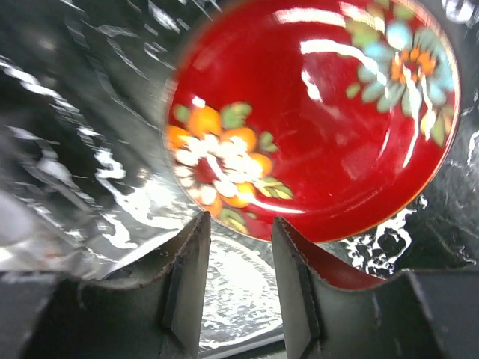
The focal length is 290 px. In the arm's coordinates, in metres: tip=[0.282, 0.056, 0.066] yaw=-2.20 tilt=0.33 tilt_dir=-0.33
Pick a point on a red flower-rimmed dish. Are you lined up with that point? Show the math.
Red flower-rimmed dish: pixel (313, 111)
Spot straight below the gripper: (246, 174)
Offset right in the image ≈ 0.038 m
Offset up in the image ≈ 0.041 m
Image right, in the arm's axes = (cos(yaw), sin(yaw)) = (cos(-2.20), sin(-2.20)) = (-0.589, -0.808)
Image up, in the arm's axes = (-sin(yaw), cos(yaw)) = (0.808, -0.589)
Move = offset right × image right + offset up × image up = 0.038 × (-0.589, -0.808) + 0.041 × (0.808, -0.589) = (0.011, -0.055) m
New position = tip + move = (0.282, 0.056) + (0.011, -0.055) = (0.293, 0.001) m
Distance to move = √(0.011² + (-0.055)²) = 0.056 m
Lined up (within 0.02 m)? 0.056 ≥ 0.02, so no
